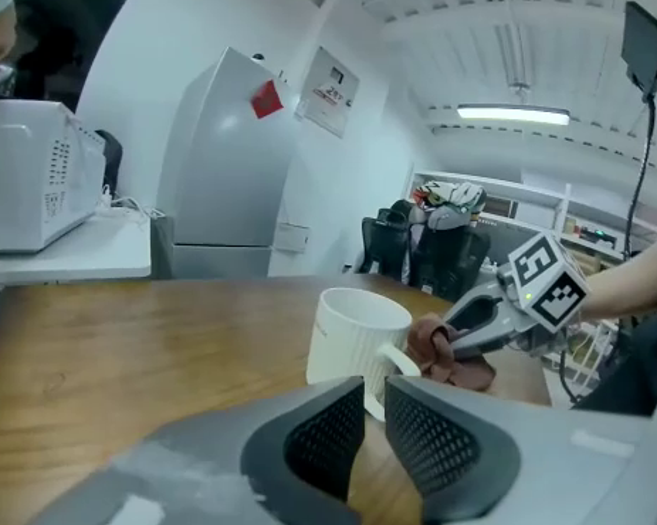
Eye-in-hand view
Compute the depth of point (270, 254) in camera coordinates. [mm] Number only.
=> 1219
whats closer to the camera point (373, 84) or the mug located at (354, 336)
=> mug located at (354, 336)
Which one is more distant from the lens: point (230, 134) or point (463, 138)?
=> point (463, 138)
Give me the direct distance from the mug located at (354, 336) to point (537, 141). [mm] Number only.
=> 3957
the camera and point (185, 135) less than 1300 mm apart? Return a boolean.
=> true
